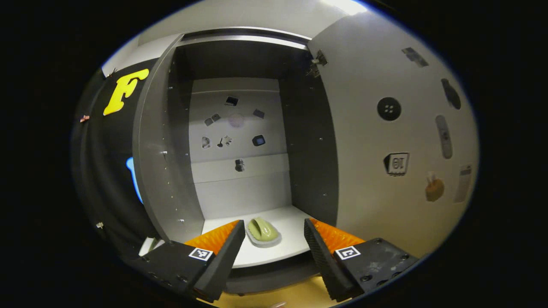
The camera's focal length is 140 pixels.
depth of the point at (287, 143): 52 centimetres
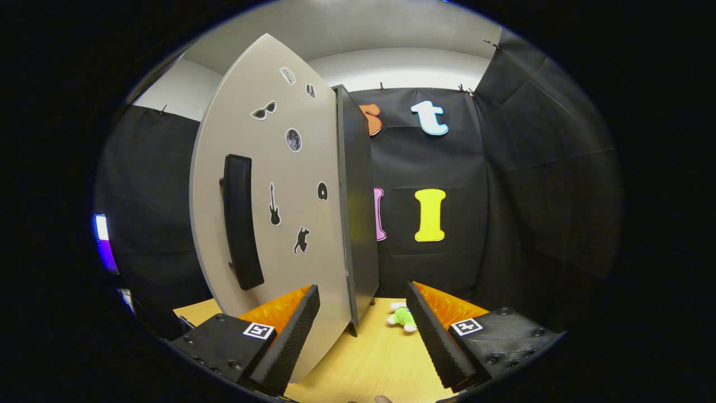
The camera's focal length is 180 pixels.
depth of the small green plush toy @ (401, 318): 49 centimetres
